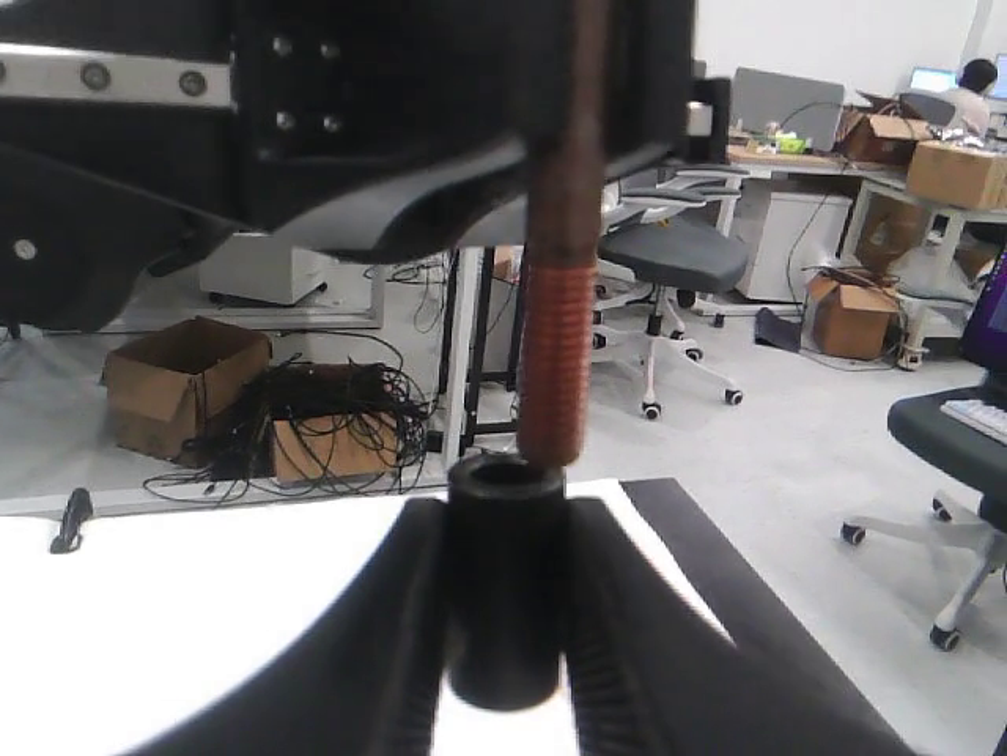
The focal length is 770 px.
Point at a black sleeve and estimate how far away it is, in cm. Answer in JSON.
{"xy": [504, 583], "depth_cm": 10.4}
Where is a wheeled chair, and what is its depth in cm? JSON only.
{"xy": [671, 251], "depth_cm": 265.6}
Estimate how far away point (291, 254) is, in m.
3.040
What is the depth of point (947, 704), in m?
1.555
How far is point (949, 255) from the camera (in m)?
3.089
